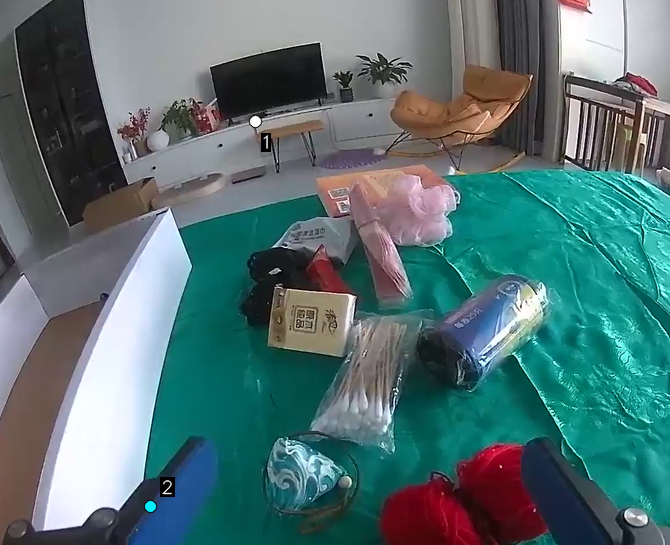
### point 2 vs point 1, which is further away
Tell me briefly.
The more distant is point 1.

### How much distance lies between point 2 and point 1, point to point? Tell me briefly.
That's roughly 2886 millimeters.

